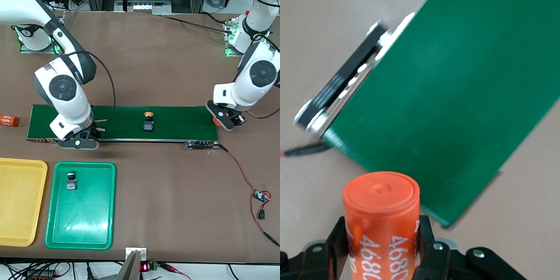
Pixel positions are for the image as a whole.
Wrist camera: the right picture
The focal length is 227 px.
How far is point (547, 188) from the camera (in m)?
0.298
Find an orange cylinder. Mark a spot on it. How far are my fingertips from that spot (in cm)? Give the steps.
Where the fingertips would meet: at (384, 228), depth ≈ 16.4 cm
Orange cylinder: at (380, 224), depth ≈ 11.6 cm
Forward = object depth - fingertip depth = 11.6 - 16.4 = -4.8 cm
Right of the fingertips ≈ 0.1 cm
Down from the fingertips ≈ -2.0 cm
Distance = √(forward² + right² + down²) = √((-4.8)² + 0.1² + (-2.0)²) = 5.2 cm
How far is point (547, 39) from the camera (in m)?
0.194
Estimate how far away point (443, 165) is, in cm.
21.0
